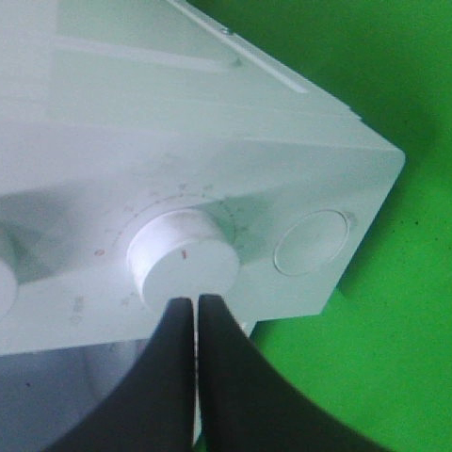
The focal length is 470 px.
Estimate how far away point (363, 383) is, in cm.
22.0
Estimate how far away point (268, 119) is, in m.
0.174
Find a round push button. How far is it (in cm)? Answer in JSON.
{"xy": [312, 243], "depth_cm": 18.6}
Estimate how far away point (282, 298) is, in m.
0.203
